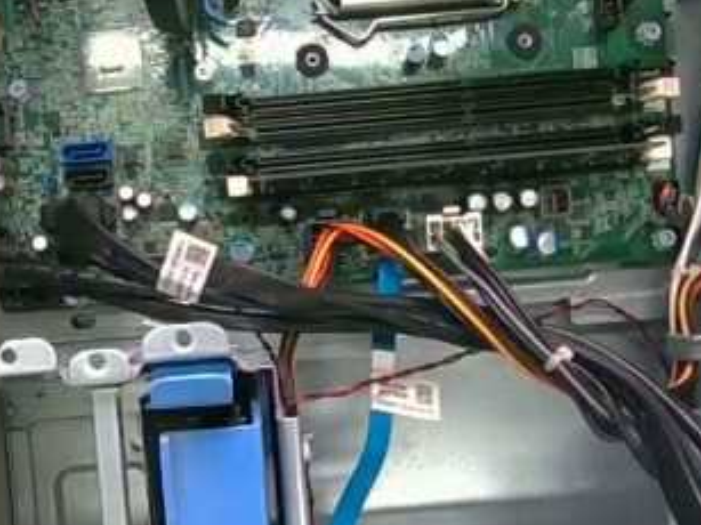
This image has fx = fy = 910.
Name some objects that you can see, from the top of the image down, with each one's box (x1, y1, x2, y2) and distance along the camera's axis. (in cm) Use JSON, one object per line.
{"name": "black memory slot", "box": [219, 71, 637, 146], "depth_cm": 31.4}
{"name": "black memory slot", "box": [215, 123, 662, 196], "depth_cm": 30.2}
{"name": "yellow cable", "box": [333, 224, 553, 386], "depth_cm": 27.4}

